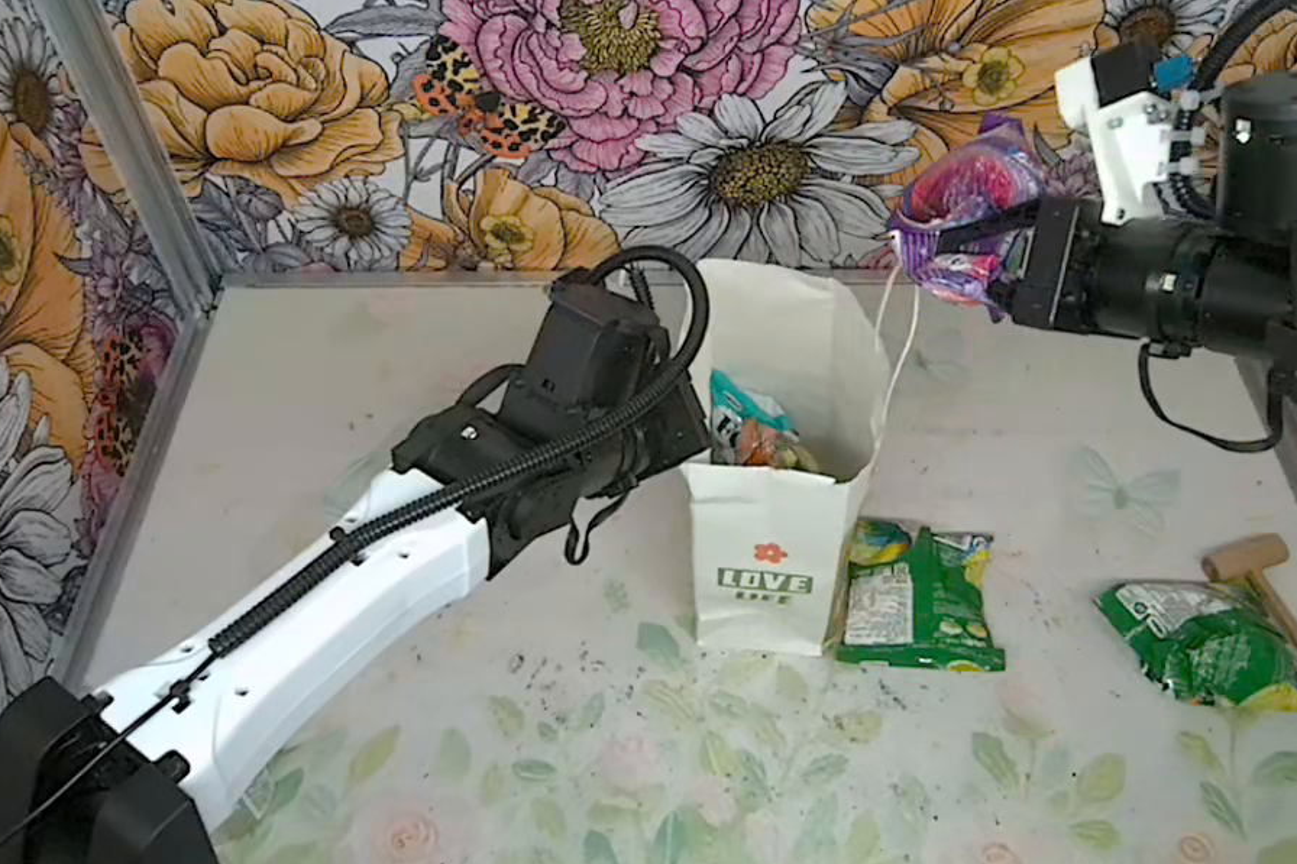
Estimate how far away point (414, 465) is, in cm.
55.8
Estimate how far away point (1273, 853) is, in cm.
85.3
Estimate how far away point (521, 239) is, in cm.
123.9
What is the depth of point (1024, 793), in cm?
87.8
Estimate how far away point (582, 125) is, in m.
1.12
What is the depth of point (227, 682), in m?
0.46
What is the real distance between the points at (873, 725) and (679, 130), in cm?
60.7
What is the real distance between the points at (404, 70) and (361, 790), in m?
0.66
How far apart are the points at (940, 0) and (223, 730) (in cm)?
87.2
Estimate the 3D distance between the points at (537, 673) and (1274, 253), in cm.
66.8
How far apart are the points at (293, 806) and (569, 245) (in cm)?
64.3
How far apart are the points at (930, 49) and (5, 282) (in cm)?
85.5
